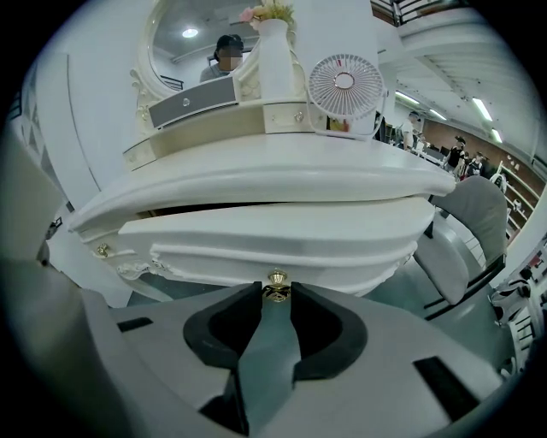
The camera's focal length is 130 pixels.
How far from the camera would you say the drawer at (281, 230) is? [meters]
Looks like 0.101 m.
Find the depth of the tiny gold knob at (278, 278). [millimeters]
It's about 114 mm away.
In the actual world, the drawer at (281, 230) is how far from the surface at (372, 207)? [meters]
Estimated: 0.089 m.
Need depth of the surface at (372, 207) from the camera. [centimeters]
The depth is 10.5 cm.
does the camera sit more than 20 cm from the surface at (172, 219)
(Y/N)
N
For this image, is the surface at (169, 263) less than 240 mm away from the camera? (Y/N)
Y
